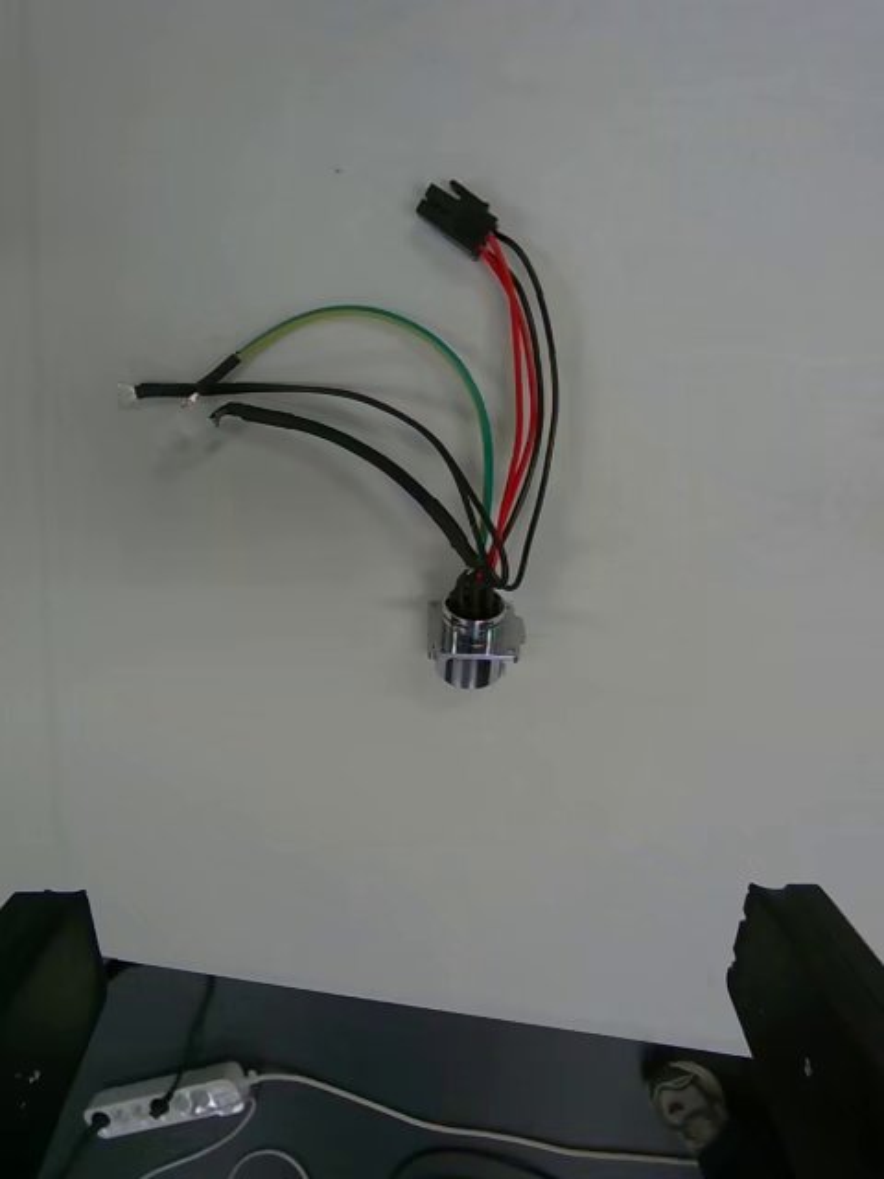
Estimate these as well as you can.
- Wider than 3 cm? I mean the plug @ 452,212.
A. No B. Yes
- A
